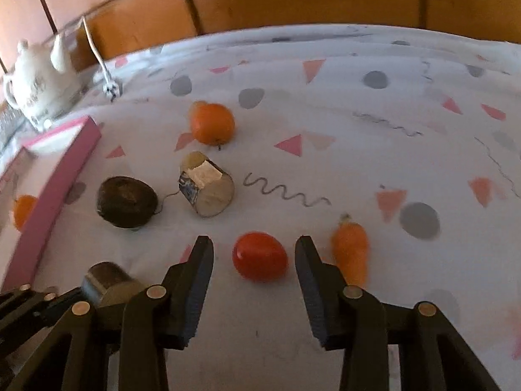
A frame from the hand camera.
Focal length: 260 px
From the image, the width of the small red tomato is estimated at 0.029 metres.
